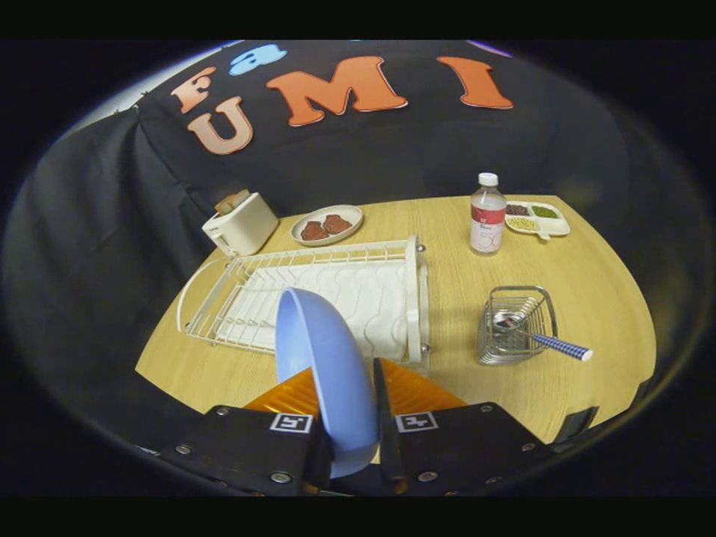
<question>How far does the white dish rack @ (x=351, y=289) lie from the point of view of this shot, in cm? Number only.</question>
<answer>42.4</answer>
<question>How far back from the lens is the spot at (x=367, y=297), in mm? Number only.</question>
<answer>399</answer>
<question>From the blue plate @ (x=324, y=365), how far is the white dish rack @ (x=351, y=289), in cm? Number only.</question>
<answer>32.9</answer>
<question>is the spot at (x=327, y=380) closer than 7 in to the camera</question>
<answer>yep</answer>
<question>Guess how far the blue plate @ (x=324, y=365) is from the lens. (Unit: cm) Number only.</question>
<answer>9.6</answer>
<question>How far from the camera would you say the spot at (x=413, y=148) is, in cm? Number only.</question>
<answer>55.3</answer>
